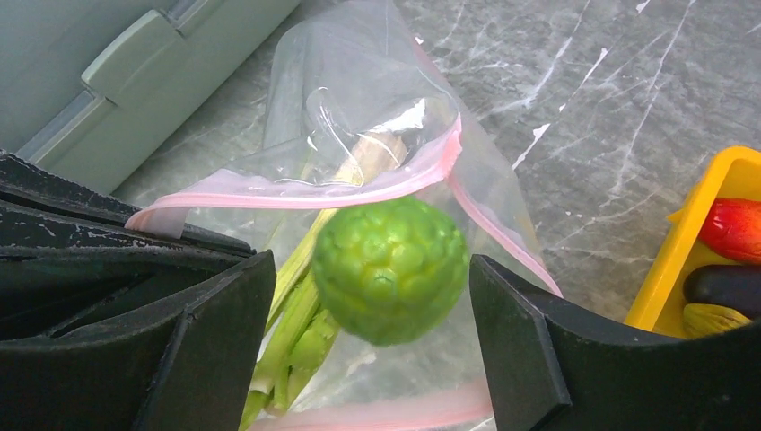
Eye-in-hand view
(1) Is the gripper horizontally offset to the right of the eggplant at (720, 285)?
(1) Yes
(2) No
Solution: 2
(2) Is the Euclidean distance from the gripper fingertips to the yellow tray at (733, 172) greater than 0.84 m?
(1) No
(2) Yes
Solution: 1
(3) Quick one: in the image, is the yellow tray at (733, 172) down or up from the eggplant at (720, 285)?
(1) up
(2) down
Solution: 1
(4) Would a 0.2 m advance along the gripper axis leave the fingertips short of the level of the eggplant at (720, 285)?
(1) No
(2) Yes
Solution: 1
